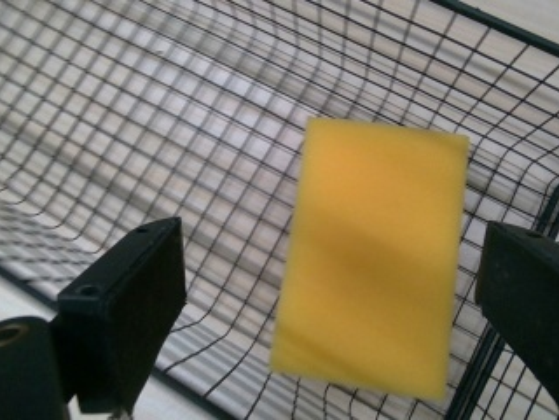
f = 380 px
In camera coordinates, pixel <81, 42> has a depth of 8.9 inches.
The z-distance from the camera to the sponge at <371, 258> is 5.8 inches.
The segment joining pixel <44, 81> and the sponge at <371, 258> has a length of 8.3 inches.
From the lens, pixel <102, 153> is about 8.3 inches away.
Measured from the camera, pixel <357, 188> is 6.1 inches away.
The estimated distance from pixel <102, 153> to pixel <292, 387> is 6.2 inches.
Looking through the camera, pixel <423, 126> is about 7.7 inches away.
